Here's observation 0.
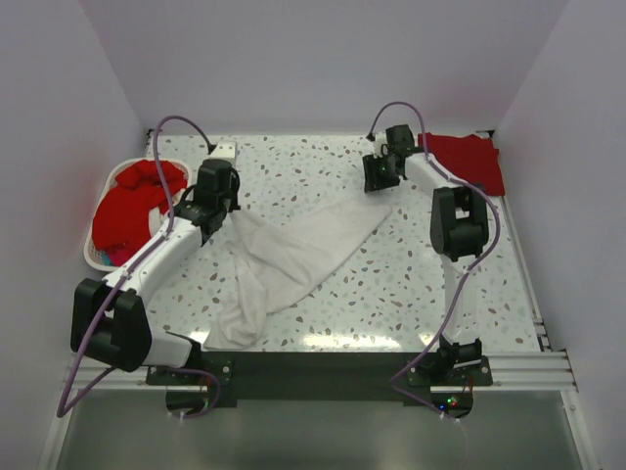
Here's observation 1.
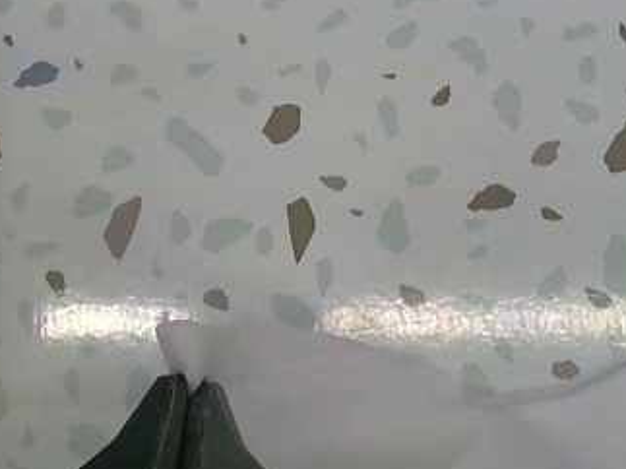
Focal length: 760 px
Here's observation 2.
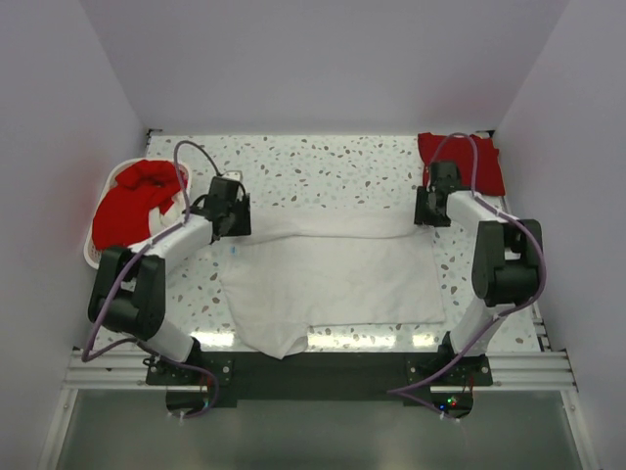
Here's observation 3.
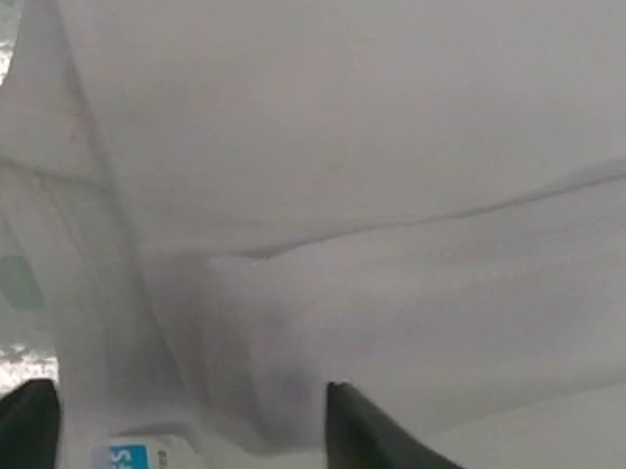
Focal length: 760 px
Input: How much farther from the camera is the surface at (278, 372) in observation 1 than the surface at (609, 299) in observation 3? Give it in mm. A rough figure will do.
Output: 85
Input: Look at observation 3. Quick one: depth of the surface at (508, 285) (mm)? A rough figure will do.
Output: 201
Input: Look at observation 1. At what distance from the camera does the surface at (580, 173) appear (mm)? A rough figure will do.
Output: 321
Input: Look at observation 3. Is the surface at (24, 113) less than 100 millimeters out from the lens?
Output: no
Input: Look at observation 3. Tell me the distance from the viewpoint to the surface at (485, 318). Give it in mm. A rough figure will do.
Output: 200
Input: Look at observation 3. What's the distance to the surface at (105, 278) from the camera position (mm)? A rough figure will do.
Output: 187
